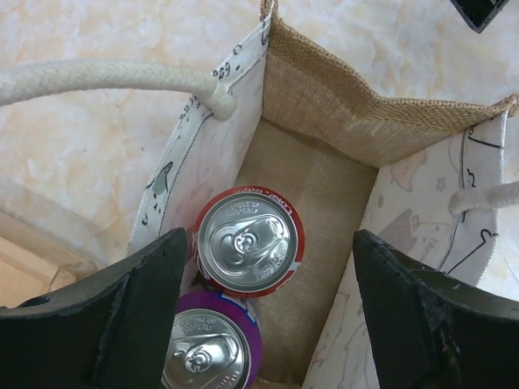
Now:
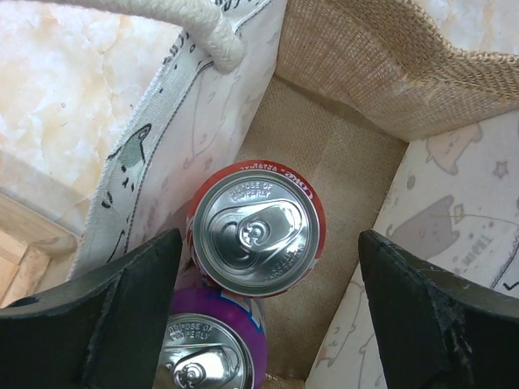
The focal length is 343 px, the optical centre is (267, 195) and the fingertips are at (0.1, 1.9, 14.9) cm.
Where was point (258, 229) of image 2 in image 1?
[249, 238]
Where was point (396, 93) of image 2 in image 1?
[352, 128]
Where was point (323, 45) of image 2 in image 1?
[295, 94]
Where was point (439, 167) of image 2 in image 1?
[400, 186]
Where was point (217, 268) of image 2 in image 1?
[218, 272]
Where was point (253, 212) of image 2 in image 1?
[244, 225]
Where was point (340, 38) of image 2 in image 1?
[307, 90]
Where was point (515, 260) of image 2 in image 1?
[450, 253]
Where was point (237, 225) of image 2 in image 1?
[232, 236]
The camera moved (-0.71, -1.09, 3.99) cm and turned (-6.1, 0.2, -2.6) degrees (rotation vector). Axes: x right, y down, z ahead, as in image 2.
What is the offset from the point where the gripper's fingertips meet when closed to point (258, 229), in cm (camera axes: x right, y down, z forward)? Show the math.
Same point in image 1: (249, 238)
Lens distortion: small
Corrected for the turn = (249, 238) rotated by (6.1, -0.2, 2.6) degrees = (247, 200)
Disparity in y = 200 − 229 = -29 px
Pixels from centre = 200 − 195 = 5 px
Depth = (focal length × move down − pixels from centre × move ahead) / disparity = (343 × (-1.09) − 5 × 3.99) / (-29) = (-373.87 − 19.95) / (-29) = -393.82 / (-29) = 13.6 cm
Right of the camera = (x − centre x) × depth / focal length = (258 − 267) × 13.6 / 343 = -0.4 cm
Down from the camera = (y − centre y) × depth / focal length = (229 − 195) × 13.6 / 343 = 1.3 cm
From the fingertips = (right, down, depth) − fingertips = (-0.4, 1.3, 13.6) − (0.1, 1.9, 14.9) = (-0.5, -0.6, -1.3) cm
Between the fingers? maybe
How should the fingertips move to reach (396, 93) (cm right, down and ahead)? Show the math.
Same point in image 1: (352, 128)
Lens distortion: small
Corrected for the turn = (352, 128) rotated by (6.1, -0.2, 2.6) degrees = (357, 93)
Disparity in x = 357 − 396 = -39 px
Pixels from centre = 357 − 267 = 90 px
Depth = (focal length × move right − pixels from centre × move ahead) / disparity = (343 × (-0.71) − 90 × 3.99) / (-39) = (-243.53 − 359.1) / (-39) = -602.63 / (-39) = 15.5 cm
Right of the camera = (x − centre x) × depth / focal length = (396 − 267) × 15.5 / 343 = 5.8 cm
Down from the camera = (y − centre y) × depth / focal length = (93 − 195) × 15.5 / 343 = -4.6 cm
From the fingertips = (right, down, depth) − fingertips = (5.8, -4.6, 15.5) − (0.1, 1.9, 14.9) = (5.7, -6.5, 0.6) cm
Between the fingers? no
